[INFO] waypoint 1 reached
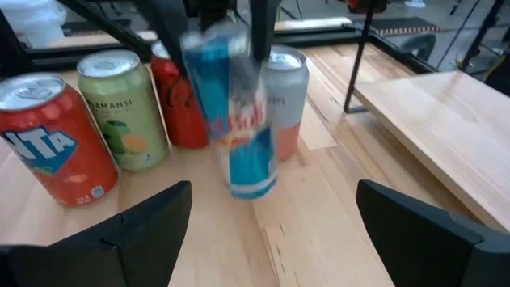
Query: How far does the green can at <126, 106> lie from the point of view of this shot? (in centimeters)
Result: 24.8 cm
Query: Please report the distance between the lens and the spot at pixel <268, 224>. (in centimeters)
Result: 26.2 cm
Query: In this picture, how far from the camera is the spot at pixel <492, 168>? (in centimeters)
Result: 26.4 cm
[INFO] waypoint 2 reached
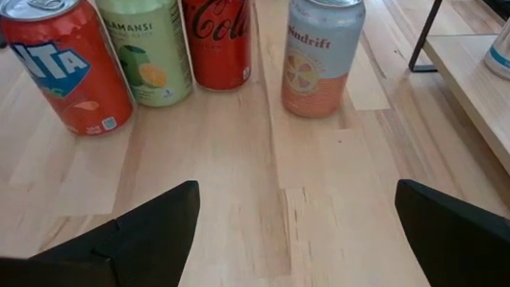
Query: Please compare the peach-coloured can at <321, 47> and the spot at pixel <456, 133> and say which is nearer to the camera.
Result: the peach-coloured can at <321, 47>
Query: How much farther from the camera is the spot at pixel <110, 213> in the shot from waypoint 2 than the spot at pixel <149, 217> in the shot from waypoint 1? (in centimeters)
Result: 18.7 cm
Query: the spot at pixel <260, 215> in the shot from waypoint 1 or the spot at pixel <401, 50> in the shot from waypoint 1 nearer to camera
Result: the spot at pixel <260, 215> in the shot from waypoint 1
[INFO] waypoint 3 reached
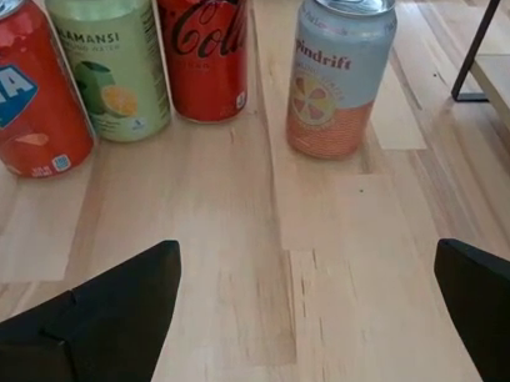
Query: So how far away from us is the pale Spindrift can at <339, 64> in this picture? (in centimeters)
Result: 25.5 cm
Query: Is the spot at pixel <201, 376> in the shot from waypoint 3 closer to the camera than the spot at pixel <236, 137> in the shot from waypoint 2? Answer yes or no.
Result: yes
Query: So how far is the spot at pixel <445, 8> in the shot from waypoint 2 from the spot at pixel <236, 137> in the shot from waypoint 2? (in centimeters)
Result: 42.6 cm
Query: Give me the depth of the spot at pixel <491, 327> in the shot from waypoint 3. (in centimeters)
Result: 8.1 cm
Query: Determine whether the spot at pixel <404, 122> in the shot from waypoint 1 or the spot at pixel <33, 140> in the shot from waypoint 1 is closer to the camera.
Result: the spot at pixel <33, 140> in the shot from waypoint 1
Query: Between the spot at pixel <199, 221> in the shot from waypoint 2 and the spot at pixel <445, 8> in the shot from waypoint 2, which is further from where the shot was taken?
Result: the spot at pixel <445, 8> in the shot from waypoint 2
